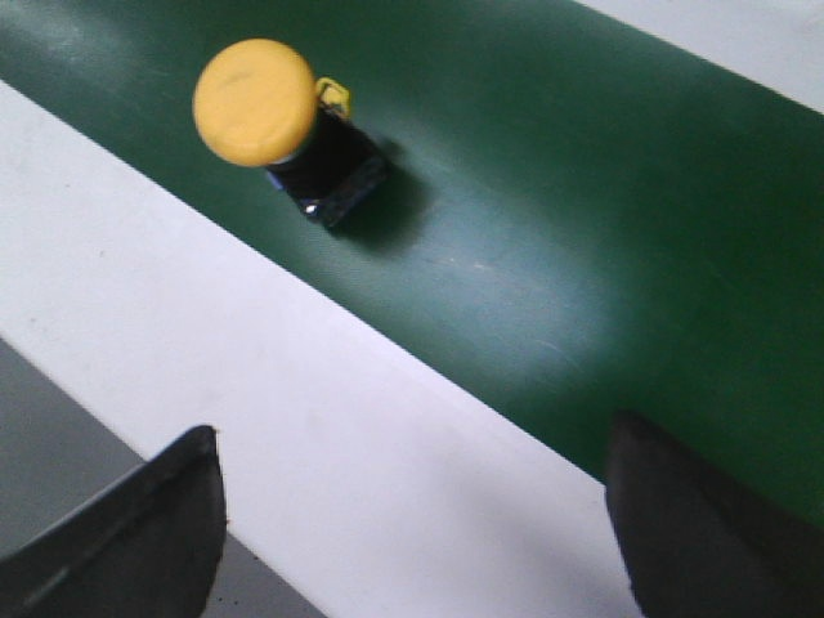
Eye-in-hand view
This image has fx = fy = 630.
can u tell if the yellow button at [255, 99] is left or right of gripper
left
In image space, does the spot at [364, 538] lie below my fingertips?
yes
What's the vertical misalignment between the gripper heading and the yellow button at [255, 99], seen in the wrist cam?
5.9 cm up
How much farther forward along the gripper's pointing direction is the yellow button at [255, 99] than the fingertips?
approximately 9.7 cm
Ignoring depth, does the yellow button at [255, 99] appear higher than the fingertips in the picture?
yes
